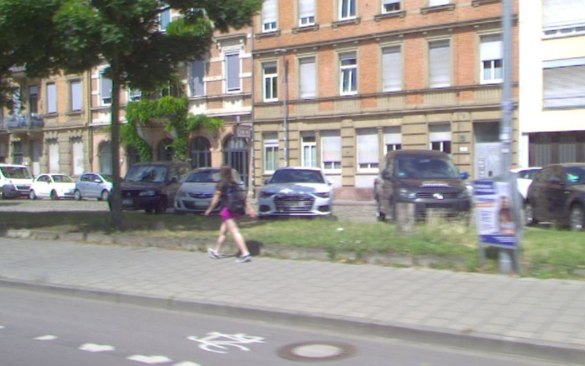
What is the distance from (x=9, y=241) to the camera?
15.1m

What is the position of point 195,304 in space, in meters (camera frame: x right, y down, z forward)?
(-1.18, 1.45, 7.97)

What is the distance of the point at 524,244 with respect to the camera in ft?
31.9

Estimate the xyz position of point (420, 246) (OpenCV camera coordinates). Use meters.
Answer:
(1.99, 0.94, 9.54)

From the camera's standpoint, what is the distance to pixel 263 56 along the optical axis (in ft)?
108

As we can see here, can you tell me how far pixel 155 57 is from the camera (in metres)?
14.8

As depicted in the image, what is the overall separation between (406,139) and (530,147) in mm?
5538

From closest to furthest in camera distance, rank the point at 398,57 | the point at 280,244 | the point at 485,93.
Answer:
the point at 280,244 < the point at 485,93 < the point at 398,57

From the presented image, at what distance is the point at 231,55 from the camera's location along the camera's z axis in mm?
34145

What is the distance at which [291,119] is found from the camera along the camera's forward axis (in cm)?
3160

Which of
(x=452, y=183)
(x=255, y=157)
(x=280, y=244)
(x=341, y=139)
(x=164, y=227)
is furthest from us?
(x=255, y=157)

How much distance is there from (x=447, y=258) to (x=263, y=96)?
2484cm

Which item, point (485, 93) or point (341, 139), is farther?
point (341, 139)

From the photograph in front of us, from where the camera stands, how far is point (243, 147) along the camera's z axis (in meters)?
34.1

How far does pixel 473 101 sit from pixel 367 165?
5964 millimetres

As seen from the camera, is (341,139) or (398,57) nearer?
(398,57)

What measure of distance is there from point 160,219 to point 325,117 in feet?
49.5

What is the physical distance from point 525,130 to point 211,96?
17.4m

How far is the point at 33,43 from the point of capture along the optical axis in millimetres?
15176

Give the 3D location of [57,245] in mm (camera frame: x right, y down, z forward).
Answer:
(-4977, 1286, 13987)

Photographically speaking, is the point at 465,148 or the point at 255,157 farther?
the point at 255,157

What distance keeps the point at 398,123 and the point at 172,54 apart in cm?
1490

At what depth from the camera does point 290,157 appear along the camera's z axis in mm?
31789
